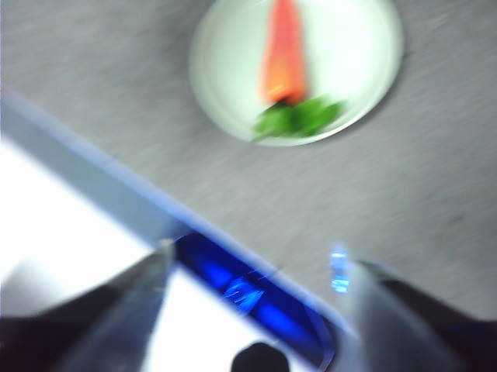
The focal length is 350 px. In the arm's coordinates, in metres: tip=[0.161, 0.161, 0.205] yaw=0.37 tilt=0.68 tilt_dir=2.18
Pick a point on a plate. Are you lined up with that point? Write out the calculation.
Plate: pixel (349, 54)
Spot straight below the gripper: (292, 273)
Error right in the image ≈ 0.062 m
Error up in the image ≈ 0.213 m
Image right, in the arm's axes = (cos(yaw), sin(yaw)) = (cos(0.37), sin(0.37)) = (0.932, 0.362)
Image up, in the arm's axes = (-sin(yaw), cos(yaw)) = (-0.362, 0.932)
Move = error right × image right + error up × image up = 0.062 × (0.932, 0.362) + 0.213 × (-0.362, 0.932) = (-0.019, 0.221) m
Target = tip + move = (0.161, 0.161) + (-0.019, 0.221) = (0.142, 0.382) m
Distance to move = √((-0.019)² + 0.221²) = 0.222 m
Lined up (within 0.02 m)? 0.222 ≥ 0.02, so no
